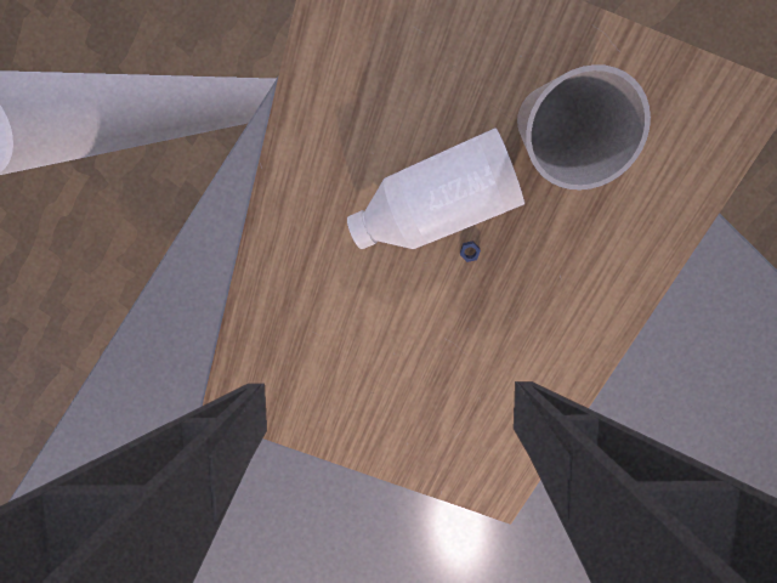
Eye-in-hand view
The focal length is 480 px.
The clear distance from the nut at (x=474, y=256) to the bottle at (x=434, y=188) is 1.1in.
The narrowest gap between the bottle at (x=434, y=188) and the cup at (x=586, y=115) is 0.5in.
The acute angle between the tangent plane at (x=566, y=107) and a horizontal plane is 0 degrees.
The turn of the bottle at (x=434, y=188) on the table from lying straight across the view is 25 degrees.
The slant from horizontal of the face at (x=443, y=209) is 8 degrees.
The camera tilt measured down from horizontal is 66 degrees.
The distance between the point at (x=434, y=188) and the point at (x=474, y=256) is 3.8in.
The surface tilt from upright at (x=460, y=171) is 58 degrees.
